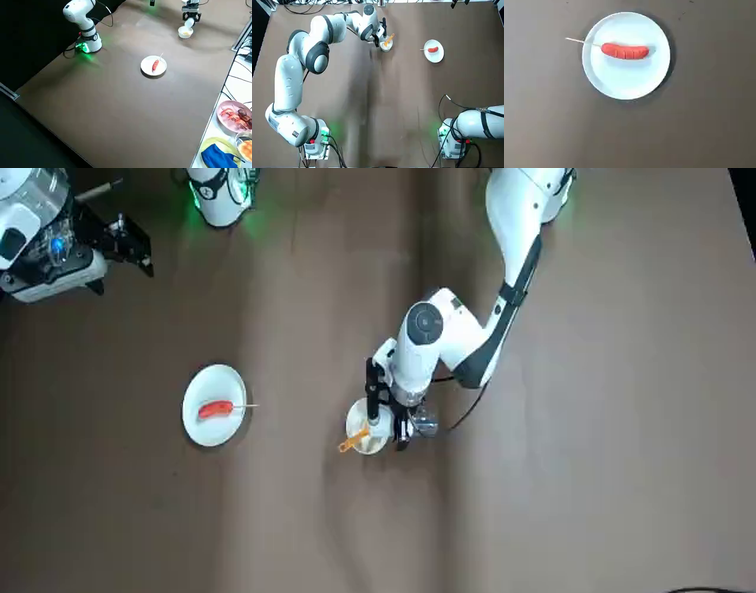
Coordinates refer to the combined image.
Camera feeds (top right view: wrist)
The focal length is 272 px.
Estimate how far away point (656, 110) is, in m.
0.603
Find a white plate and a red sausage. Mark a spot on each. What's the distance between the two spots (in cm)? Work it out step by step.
White plate: pixel (625, 83), depth ≈ 59.3 cm
Red sausage: pixel (625, 52), depth ≈ 55.6 cm
Offset across the image ≈ 6.4 cm
Depth offset = 59.3 − 55.6 = 3.7 cm
Distance = √(offset across the image² + depth offset²) = √(6.4² + 3.7²) = 7.4 cm
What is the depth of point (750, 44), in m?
0.569
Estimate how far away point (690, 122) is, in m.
0.604
